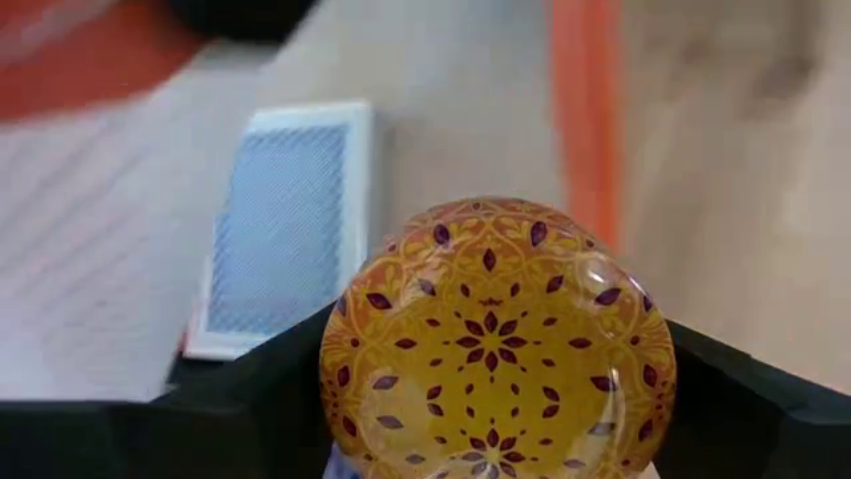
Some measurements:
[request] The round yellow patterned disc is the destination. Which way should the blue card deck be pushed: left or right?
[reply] right
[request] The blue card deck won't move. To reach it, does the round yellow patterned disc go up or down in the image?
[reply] up
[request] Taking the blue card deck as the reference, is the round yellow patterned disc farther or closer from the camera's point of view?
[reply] closer
